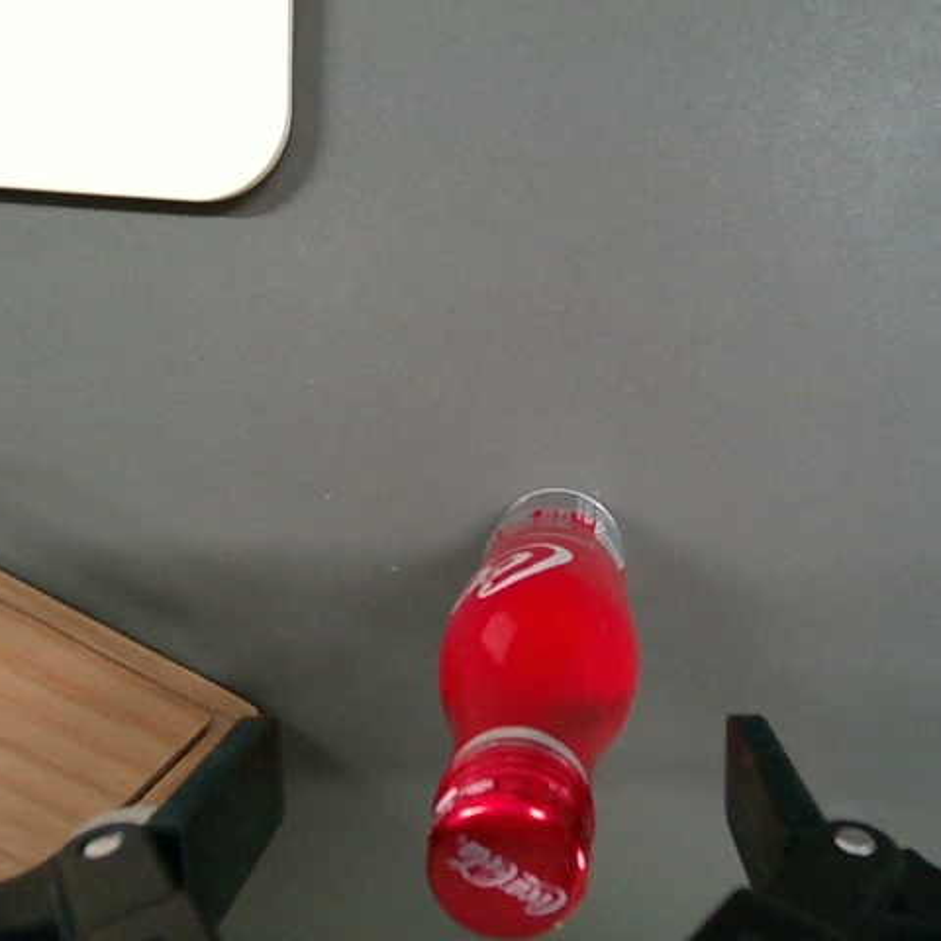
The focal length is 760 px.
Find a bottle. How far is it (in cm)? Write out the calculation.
Location: (540, 645)
Opposite edges: (444, 707), (624, 718)
Apparent size = √((624 − 444)² + (718 − 707)²) = 180 px
True size ≈ 4.2 cm
Depth = focal length × true size ÷ apparent size = 760 × 4.2 ÷ 180 = 17.7 cm
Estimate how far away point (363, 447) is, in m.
0.30
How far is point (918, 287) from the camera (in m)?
0.28
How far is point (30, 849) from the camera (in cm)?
20.8
